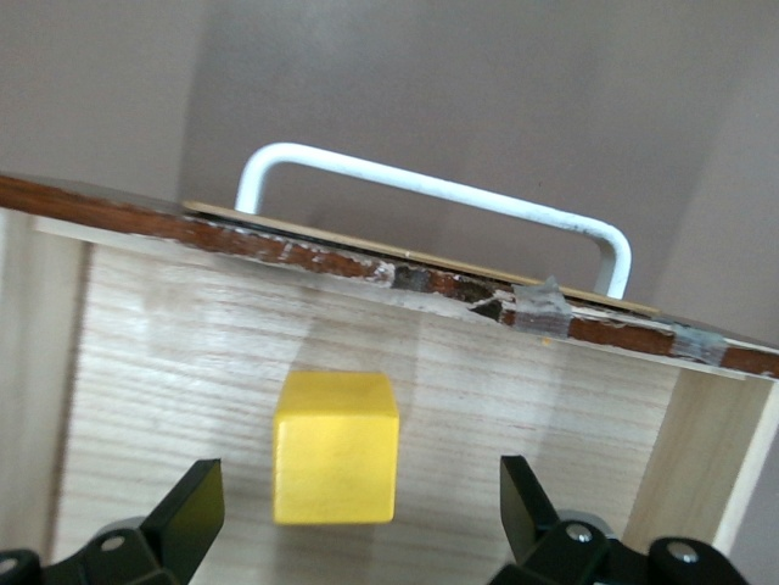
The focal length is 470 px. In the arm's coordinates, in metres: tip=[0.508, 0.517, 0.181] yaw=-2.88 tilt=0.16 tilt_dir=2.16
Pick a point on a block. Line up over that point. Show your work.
Block: pixel (335, 445)
Spot straight below the gripper: (361, 438)
Gap right in the picture ≈ -0.010 m
Gap up in the picture ≈ -0.002 m
Picture right, in the arm's axes = (cos(yaw), sin(yaw)) = (cos(-2.88), sin(-2.88)) = (-0.966, -0.259)
Picture up, in the arm's axes = (-sin(yaw), cos(yaw)) = (0.259, -0.966)
Move = gap right × picture right + gap up × picture up = -0.010 × (-0.966, -0.259) + (-0.002) × (0.259, -0.966) = (0.009, 0.005) m
New position = tip + move = (0.508, 0.517) + (0.009, 0.005) = (0.517, 0.522) m
Length of the move = √(0.009² + 0.005²) = 0.010 m
Lined up before the move (within 0.02 m)? 0.010 < 0.02, so yes
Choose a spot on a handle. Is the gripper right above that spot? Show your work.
Handle: pixel (436, 187)
Spot straight below the gripper: (361, 438)
Gap right in the picture ≈ 0.033 m
Gap up in the picture ≈ 0.092 m
Picture right, in the arm's axes = (cos(yaw), sin(yaw)) = (cos(-2.88), sin(-2.88)) = (-0.966, -0.259)
Picture up, in the arm's axes = (-sin(yaw), cos(yaw)) = (0.259, -0.966)
Move = gap right × picture right + gap up × picture up = 0.033 × (-0.966, -0.259) + 0.092 × (0.259, -0.966) = (-0.008, -0.097) m
New position = tip + move = (0.508, 0.517) + (-0.008, -0.097) = (0.500, 0.420) m
Length of the move = √((-0.008)² + (-0.097)²) = 0.097 m
Lined up (within 0.02 m)? 0.097 ≥ 0.02, so no
